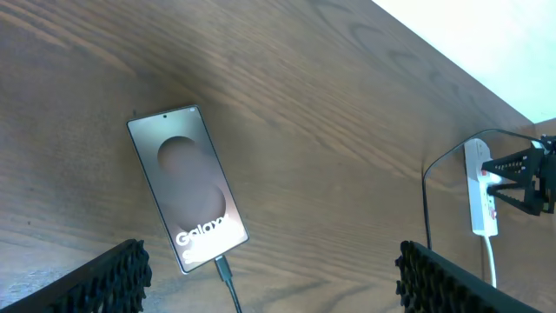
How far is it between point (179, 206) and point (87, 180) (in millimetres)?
85

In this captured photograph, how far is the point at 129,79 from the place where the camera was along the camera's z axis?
292 millimetres

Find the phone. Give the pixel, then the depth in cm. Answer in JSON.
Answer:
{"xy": [193, 196], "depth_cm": 29.8}

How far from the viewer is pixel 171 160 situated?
0.29 metres

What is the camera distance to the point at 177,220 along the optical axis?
285 millimetres

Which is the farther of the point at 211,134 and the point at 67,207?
the point at 211,134

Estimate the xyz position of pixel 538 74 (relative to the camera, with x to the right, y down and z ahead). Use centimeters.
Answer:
(66.4, -21.4, 72.1)

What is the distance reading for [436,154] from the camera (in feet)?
1.87

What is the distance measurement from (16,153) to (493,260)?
798mm

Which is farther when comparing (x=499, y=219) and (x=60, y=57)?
(x=499, y=219)

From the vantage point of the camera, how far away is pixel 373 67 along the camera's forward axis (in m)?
0.52

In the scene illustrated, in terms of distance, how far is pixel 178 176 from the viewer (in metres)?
0.29

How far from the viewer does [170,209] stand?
28.4 centimetres

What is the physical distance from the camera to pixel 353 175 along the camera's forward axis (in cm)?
43.1

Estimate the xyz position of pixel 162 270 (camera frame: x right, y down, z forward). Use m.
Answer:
(-0.114, 0.109, 0.269)

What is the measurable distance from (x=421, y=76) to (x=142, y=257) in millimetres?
657

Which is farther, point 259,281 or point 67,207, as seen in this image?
point 259,281

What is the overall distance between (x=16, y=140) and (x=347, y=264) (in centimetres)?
38.4
